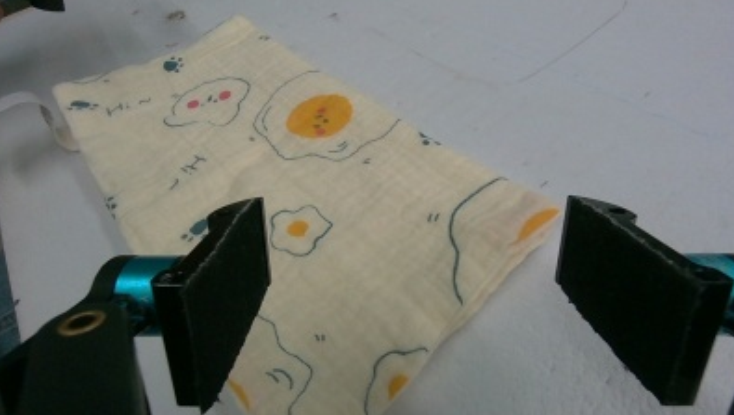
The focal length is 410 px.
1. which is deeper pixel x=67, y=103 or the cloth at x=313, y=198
pixel x=67, y=103
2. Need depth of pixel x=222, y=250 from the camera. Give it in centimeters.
8.1 centimeters
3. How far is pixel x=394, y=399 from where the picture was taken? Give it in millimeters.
139 millimeters
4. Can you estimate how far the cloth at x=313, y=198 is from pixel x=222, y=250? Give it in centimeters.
12.2 centimeters
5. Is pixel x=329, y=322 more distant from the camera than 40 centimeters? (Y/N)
N
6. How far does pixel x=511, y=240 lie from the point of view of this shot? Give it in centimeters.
16.7 centimeters
